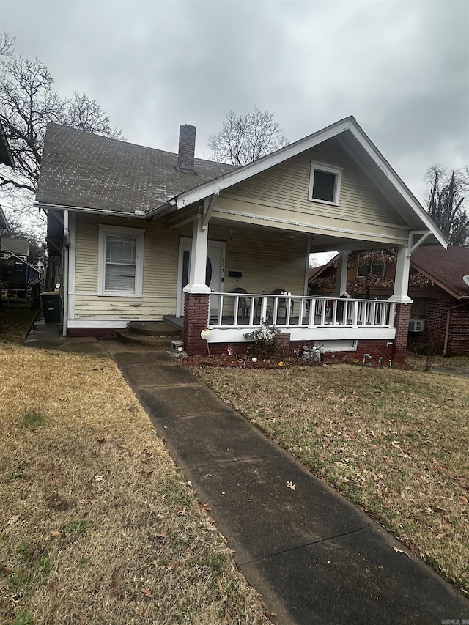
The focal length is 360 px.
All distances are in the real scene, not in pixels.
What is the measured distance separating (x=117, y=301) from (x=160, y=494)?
754 centimetres

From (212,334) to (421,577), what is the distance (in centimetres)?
596

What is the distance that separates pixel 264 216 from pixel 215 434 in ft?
18.5

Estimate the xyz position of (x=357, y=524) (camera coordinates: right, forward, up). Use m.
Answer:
(0.92, 2.67, -1.58)

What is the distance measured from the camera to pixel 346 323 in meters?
10.3

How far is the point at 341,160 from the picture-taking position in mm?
9273

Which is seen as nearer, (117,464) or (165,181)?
(117,464)

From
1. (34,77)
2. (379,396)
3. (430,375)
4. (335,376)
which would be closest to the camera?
(379,396)

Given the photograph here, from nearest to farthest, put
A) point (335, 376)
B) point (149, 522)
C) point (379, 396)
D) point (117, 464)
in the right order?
point (149, 522) < point (117, 464) < point (379, 396) < point (335, 376)

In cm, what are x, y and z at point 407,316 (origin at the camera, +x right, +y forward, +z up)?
(500, 1033, -11)

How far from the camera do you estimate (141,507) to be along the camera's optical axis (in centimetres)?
260

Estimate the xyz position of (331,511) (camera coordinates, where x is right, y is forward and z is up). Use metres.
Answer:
(0.76, 2.82, -1.56)

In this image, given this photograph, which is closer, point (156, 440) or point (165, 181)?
point (156, 440)

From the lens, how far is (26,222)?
133 feet

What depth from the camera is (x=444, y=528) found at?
2.66 metres

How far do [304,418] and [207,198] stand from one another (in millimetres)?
4709

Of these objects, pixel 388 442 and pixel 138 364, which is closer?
pixel 388 442

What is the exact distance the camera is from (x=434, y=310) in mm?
16547

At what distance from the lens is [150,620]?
1723mm

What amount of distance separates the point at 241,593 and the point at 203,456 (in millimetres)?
1626

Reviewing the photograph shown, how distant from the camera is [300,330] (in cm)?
894

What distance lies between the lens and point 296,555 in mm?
2295

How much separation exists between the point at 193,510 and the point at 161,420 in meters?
1.83
